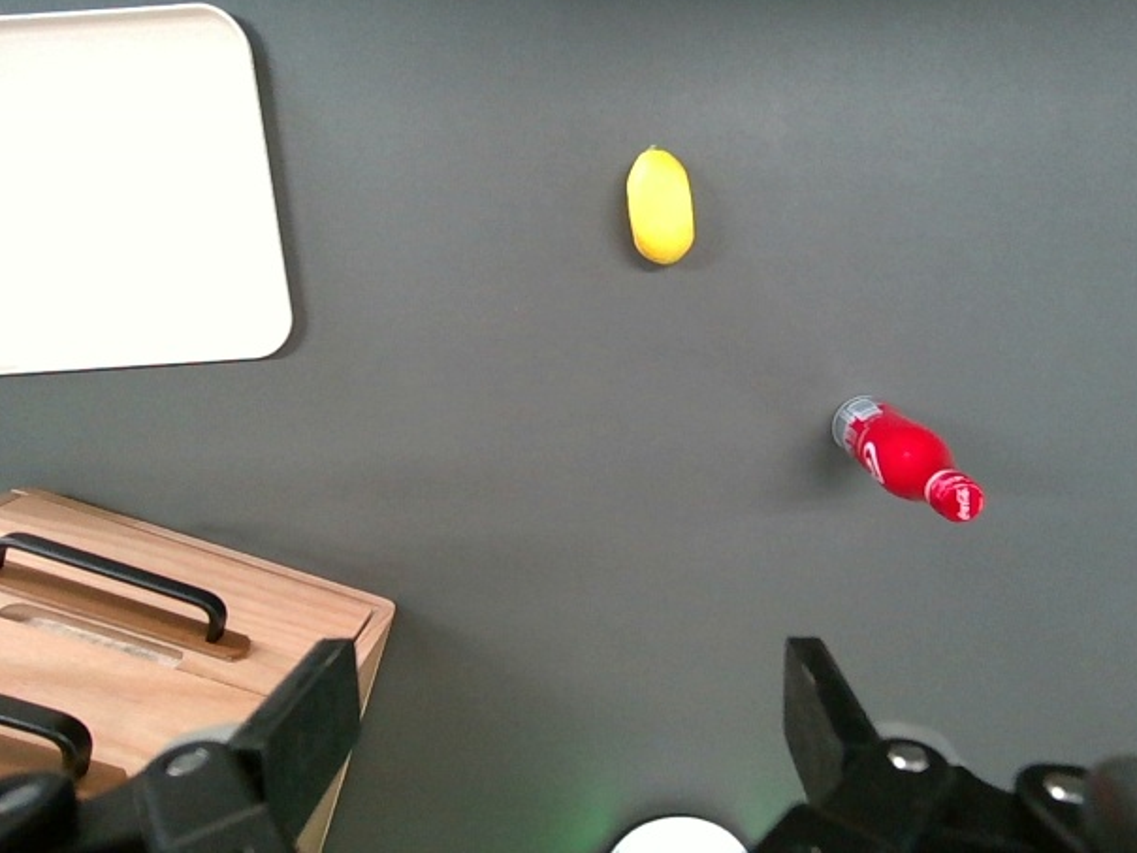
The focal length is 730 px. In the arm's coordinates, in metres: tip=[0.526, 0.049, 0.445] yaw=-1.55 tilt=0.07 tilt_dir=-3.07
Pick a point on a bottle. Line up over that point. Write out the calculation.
Bottle: at (908, 458)
Going straight down, the gripper lands at: (596, 358)
Offset right in the image ≈ 0.205 m
Offset up in the image ≈ -0.053 m
Image right, in the arm's axes = (cos(yaw), sin(yaw)) = (cos(-1.55), sin(-1.55)) = (0.021, -1.000)
Image up, in the arm's axes = (-sin(yaw), cos(yaw)) = (1.000, 0.021)
Move = offset right × image right + offset up × image up = 0.205 × (0.021, -1.000) + (-0.053) × (1.000, 0.021) = (-0.049, -0.206) m
Goal = tip + move = (0.526, 0.049) + (-0.049, -0.206) = (0.477, -0.157) m
Distance to move = √((-0.049)² + (-0.206)²) = 0.212 m
Lined up already (within 0.02 m)? 0.212 ≥ 0.02, so no
